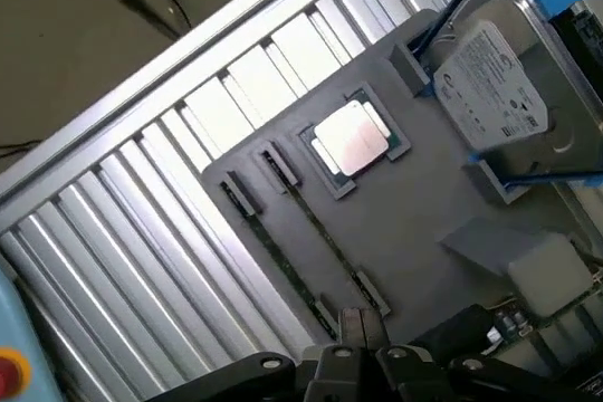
Query: width check, the silver processor chip near (351,137) vs 10 cm: is it wider
Answer yes or no.
Result: No.
Query: dist the silver processor chip near (351,137) to the hard drive near (524,104) in cm? Just the number.
Result: 12.1
Query: Of the hard drive and the silver processor chip near (351,137), which has the smaller depth?
Result: hard drive
